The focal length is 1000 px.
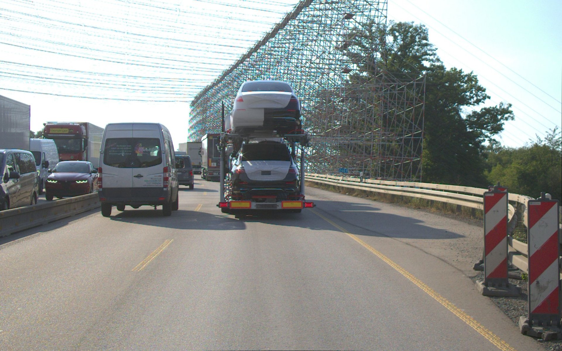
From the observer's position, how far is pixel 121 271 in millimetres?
13751

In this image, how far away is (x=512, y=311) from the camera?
35.2 ft

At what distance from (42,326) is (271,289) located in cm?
353

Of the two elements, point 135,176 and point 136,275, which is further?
point 135,176

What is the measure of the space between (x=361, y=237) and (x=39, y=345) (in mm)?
13137

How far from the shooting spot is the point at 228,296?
11489 mm

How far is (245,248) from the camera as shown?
17949 millimetres

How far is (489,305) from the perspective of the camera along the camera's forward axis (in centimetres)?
1099

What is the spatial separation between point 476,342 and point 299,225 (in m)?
15.8

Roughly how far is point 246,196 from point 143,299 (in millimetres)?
15914

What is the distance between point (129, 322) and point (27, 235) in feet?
38.5

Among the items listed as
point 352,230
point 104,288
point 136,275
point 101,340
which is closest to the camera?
point 101,340

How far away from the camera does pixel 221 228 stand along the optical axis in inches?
914

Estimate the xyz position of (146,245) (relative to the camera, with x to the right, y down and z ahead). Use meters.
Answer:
(-2.42, 1.33, 18.32)

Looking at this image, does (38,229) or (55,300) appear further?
(38,229)

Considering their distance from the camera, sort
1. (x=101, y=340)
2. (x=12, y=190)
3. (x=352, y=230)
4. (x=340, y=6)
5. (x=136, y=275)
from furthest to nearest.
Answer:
(x=340, y=6) > (x=12, y=190) > (x=352, y=230) > (x=136, y=275) > (x=101, y=340)

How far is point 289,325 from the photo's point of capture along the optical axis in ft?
31.0

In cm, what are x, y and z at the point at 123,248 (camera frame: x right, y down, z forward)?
(-274, 134, 1768)

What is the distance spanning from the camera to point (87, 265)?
1475 centimetres

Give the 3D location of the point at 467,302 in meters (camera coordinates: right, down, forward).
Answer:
(2.09, 1.45, 11.14)

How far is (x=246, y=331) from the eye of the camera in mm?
9025

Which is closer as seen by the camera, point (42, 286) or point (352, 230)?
point (42, 286)

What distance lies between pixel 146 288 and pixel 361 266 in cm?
416
